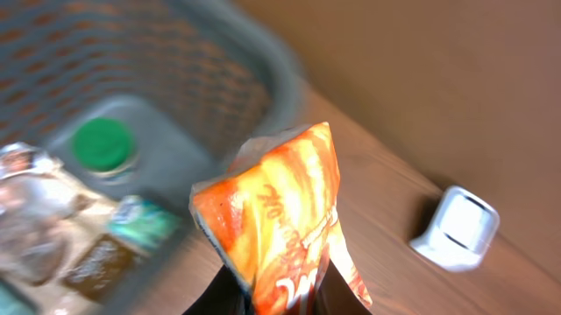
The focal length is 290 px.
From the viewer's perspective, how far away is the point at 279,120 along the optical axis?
0.225 meters

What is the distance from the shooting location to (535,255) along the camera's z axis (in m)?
0.581

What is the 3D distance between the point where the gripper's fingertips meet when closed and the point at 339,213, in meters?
0.441

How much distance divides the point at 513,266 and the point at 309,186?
72.0 cm

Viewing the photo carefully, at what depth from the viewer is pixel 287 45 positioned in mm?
596

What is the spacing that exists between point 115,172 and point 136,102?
0.146 metres

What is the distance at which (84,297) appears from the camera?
0.324 metres

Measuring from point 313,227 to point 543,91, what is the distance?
474 mm

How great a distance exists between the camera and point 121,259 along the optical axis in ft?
1.154

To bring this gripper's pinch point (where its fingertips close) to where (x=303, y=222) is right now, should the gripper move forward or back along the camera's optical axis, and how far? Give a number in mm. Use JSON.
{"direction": "back", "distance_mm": 24}

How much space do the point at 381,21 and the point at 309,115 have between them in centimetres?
21.4

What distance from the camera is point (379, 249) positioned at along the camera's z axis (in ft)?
1.678

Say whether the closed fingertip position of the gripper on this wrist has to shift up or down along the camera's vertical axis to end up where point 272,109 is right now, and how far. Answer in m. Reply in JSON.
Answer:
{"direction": "up", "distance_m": 0.074}

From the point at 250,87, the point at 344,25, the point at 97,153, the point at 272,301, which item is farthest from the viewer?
the point at 344,25

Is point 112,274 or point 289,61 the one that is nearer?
point 289,61

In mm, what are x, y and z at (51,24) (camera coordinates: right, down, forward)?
(-247, -145, 302)

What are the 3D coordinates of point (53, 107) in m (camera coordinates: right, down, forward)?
(-0.301, -0.068, 0.372)

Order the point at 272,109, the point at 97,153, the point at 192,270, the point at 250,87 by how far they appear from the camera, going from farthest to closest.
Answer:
the point at 192,270, the point at 97,153, the point at 250,87, the point at 272,109

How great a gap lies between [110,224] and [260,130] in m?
0.273

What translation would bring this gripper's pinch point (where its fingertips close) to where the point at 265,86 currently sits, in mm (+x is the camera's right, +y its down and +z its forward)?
(-15, -101, 171)

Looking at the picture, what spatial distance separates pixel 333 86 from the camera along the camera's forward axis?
23.51 inches

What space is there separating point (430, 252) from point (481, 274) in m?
0.145

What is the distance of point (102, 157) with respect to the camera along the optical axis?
1.095 feet

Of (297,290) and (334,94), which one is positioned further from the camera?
(334,94)

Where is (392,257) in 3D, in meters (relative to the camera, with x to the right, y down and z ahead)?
(0.200, 0.180, 0.514)

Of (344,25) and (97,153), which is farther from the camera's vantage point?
(344,25)

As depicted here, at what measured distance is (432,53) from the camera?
1.418 ft
